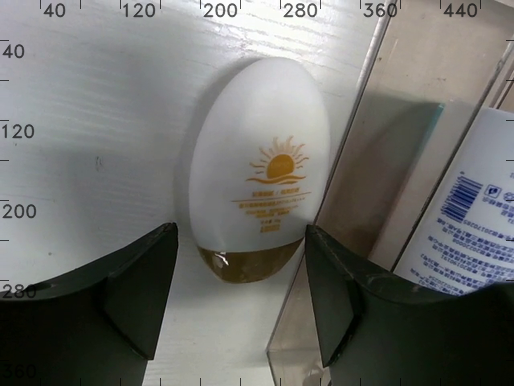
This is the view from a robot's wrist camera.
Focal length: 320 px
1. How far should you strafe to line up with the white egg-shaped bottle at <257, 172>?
0.8 cm right
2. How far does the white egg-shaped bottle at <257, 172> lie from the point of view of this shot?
12.4 cm
